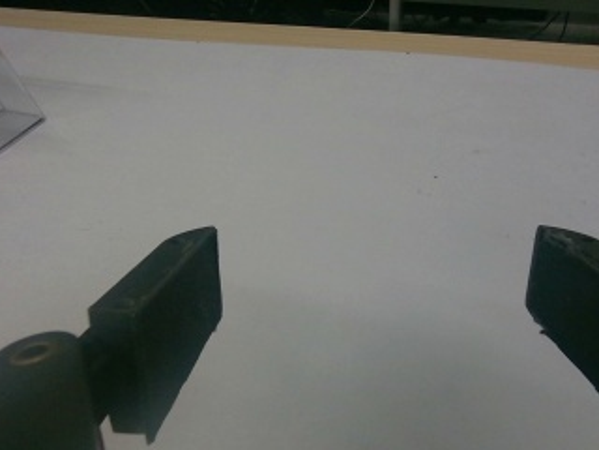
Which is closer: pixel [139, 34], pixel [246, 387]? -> pixel [246, 387]
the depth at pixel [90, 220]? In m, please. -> 0.246 m
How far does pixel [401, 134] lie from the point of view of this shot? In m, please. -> 0.266 m
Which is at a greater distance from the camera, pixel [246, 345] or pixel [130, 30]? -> pixel [130, 30]
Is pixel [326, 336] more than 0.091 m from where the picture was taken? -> yes
